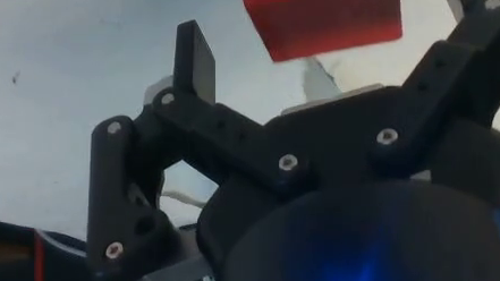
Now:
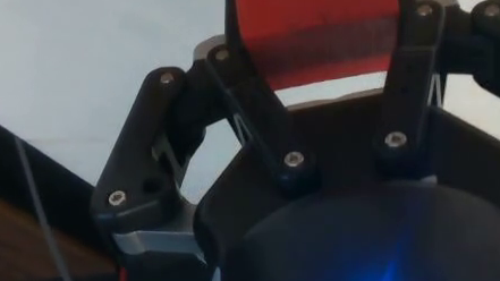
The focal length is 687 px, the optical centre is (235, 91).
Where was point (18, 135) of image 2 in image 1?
out of view
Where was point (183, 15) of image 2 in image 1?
out of view
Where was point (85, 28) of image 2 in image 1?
out of view
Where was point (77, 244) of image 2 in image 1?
out of view
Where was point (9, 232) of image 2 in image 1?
out of view
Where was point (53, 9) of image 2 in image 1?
out of view
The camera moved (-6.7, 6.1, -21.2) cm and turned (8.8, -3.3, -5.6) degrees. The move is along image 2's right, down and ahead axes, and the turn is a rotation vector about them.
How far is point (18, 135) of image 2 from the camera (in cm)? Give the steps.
In image 1: out of view, so can't triangulate
Depth by eye ≈ 70.2 cm
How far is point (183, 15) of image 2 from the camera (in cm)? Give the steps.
In image 1: out of view, so can't triangulate
Depth by eye ≈ 52.5 cm
